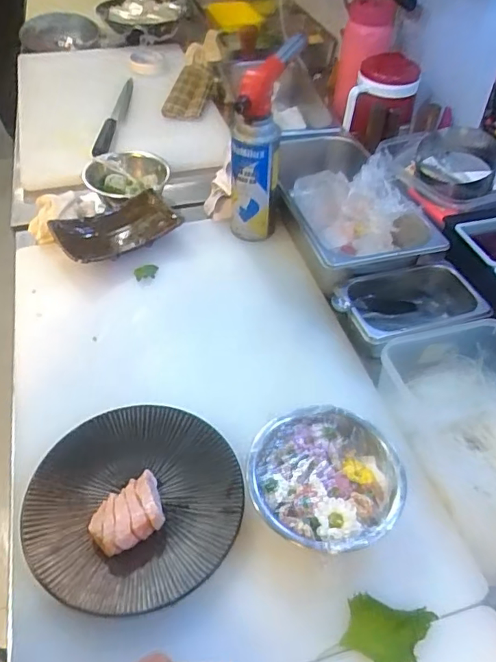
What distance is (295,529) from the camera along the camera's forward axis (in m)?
0.436

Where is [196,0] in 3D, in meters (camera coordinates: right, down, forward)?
(-0.145, -0.936, 1.450)

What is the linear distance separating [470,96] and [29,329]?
2.828 feet

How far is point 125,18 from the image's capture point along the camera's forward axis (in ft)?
4.334

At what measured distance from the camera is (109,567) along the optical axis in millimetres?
440

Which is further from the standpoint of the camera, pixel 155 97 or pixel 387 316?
pixel 155 97

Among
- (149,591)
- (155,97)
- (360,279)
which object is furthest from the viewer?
(155,97)

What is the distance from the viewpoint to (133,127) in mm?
987

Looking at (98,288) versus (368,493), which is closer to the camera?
(368,493)

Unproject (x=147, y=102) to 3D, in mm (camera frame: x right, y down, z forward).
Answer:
(-208, -472, 1059)

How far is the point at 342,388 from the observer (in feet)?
1.957

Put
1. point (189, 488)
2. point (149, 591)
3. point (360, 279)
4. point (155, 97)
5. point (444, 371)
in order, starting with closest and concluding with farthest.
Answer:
point (149, 591) → point (189, 488) → point (444, 371) → point (360, 279) → point (155, 97)

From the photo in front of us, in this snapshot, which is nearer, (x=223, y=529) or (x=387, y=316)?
(x=223, y=529)

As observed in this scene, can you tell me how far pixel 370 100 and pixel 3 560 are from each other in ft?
4.474

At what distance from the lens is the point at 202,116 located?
105.9 centimetres

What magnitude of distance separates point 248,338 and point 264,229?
0.185 m

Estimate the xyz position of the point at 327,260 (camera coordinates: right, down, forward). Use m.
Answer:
(0.097, -0.087, 0.630)

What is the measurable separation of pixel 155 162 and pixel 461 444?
0.653 meters

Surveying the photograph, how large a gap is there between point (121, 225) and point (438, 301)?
46.8 cm

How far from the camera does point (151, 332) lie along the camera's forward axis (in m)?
0.651

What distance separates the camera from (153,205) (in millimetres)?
764

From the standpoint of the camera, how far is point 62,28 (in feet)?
4.146

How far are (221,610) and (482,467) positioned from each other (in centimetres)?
29.1
